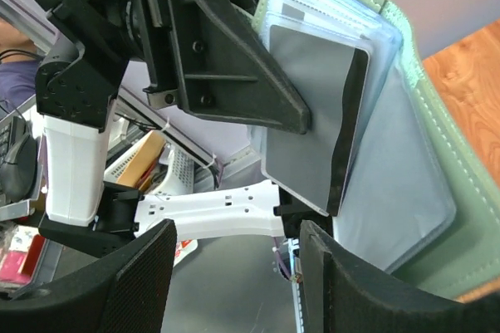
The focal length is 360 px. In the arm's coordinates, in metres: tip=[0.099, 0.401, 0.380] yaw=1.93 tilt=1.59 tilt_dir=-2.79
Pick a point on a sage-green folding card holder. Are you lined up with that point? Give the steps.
Sage-green folding card holder: pixel (484, 246)
Spot straight below the gripper: below the picture
Offset right in the picture ≈ 0.080 m
Offset up in the picture ≈ -0.033 m (as if seen from straight overhead; perspective puts the point's pixel above the landing spot)
Picture right, in the arm's axes = (cos(yaw), sin(yaw)) = (cos(1.93), sin(1.93)) = (-0.352, 0.936)
Picture up, in the arm's axes = (-sin(yaw), cos(yaw)) = (-0.936, -0.352)
Move = offset right · picture right + offset up · picture up = 0.080 · (-0.352, 0.936) + (-0.033) · (-0.936, -0.352) = (0.003, 0.086) m
Goal = tip + move = (0.099, 0.401) + (0.003, 0.086) = (0.102, 0.487) m
Length of the move = √(0.003² + 0.086²) = 0.086 m
Lined up (within 0.02 m)? 0.086 ≥ 0.02, so no
